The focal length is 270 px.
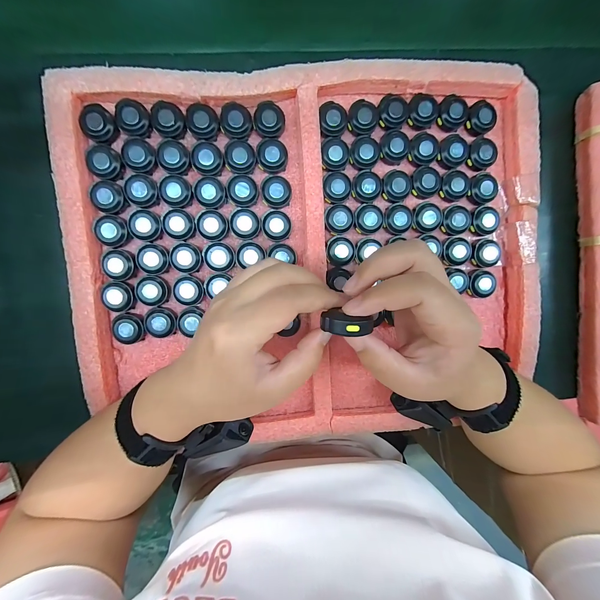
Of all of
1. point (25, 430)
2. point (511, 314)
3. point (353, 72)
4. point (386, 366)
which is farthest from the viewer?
point (25, 430)

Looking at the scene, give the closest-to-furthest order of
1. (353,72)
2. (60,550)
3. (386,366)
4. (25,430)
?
(386,366) → (60,550) → (353,72) → (25,430)

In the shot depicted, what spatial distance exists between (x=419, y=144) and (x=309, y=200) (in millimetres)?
122

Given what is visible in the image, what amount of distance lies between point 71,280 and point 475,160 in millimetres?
409

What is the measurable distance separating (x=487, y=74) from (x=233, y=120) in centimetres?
25.0

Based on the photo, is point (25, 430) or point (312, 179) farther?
point (25, 430)

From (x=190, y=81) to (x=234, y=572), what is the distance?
0.388 metres

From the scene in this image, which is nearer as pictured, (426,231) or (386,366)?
(386,366)

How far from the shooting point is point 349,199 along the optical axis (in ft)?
0.900

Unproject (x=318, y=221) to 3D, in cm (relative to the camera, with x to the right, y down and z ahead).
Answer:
(1.8, -7.7, 26.2)

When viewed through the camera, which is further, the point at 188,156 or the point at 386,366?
the point at 188,156

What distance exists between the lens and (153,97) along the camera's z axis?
0.241 m

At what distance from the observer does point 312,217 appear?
26.1 centimetres

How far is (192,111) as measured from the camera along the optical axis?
24.2 centimetres

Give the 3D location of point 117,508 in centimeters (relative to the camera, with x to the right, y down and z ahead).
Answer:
(-15.3, 17.5, 22.5)

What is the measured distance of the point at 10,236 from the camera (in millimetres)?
353

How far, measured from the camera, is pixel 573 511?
0.224 metres

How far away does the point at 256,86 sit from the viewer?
0.242m

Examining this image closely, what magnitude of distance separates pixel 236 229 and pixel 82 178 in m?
0.142

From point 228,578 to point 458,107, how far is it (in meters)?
0.433

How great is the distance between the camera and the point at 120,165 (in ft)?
0.805

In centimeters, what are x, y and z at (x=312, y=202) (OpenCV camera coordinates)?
(1.2, -9.4, 26.0)

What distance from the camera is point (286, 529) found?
0.202m
